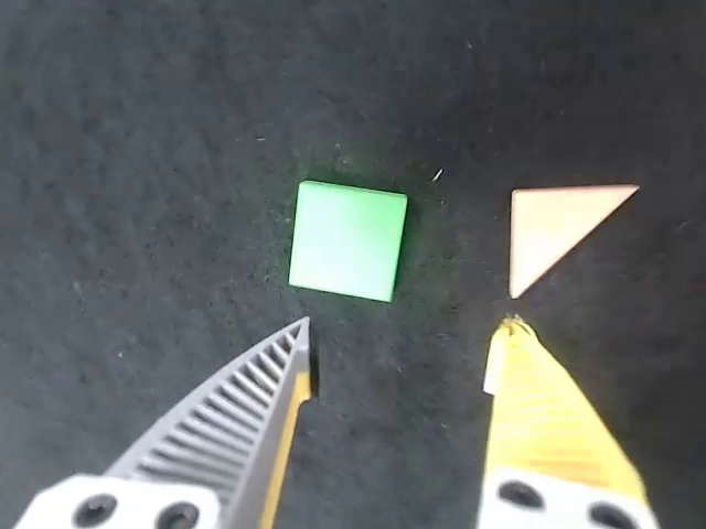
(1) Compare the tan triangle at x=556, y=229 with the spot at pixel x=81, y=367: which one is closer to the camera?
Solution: Should be the tan triangle at x=556, y=229.
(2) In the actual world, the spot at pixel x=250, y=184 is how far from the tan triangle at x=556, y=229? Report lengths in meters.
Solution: Straight line: 0.102 meters.
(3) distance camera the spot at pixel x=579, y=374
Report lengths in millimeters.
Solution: Approximately 173 millimeters.
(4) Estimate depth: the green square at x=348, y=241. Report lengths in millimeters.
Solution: Approximately 164 millimeters.
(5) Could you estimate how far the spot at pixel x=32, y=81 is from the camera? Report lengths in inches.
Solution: I'd estimate 7.0 inches.
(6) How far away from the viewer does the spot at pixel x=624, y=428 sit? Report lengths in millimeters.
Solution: The camera is 176 millimeters from the spot at pixel x=624, y=428.
